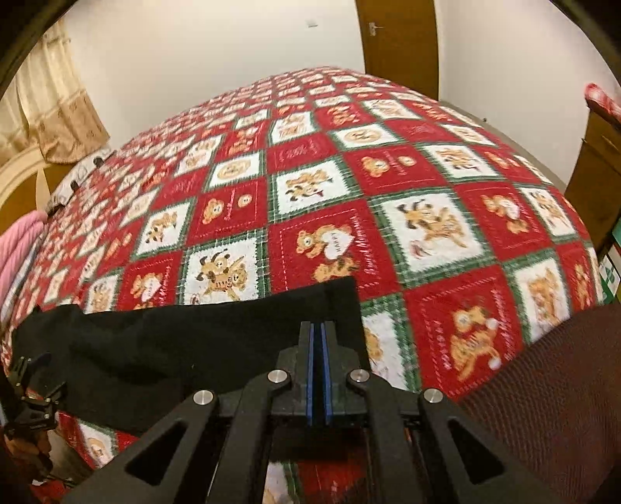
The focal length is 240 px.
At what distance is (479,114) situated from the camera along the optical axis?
146.5cm

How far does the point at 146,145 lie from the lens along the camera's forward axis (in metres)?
0.652

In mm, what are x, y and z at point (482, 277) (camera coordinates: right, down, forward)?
(136, 8, 157)

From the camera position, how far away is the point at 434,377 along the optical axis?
0.440 ft

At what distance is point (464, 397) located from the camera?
12.0 cm

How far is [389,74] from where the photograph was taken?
1.668 metres

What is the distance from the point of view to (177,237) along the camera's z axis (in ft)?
0.792

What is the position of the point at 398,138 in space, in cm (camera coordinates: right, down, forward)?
(11.8, -17.8, 28.3)

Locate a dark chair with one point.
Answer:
(543,387)

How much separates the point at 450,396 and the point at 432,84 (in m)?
2.872

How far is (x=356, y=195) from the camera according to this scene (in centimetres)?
22.2

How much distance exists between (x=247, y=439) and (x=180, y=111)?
2347 millimetres

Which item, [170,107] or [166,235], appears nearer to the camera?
[166,235]

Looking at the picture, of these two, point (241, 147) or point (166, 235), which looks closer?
point (166, 235)

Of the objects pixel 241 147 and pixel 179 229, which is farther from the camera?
pixel 241 147

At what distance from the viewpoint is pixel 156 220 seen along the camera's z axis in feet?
0.895

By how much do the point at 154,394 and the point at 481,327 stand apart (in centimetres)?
27.1

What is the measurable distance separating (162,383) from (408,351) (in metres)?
0.199
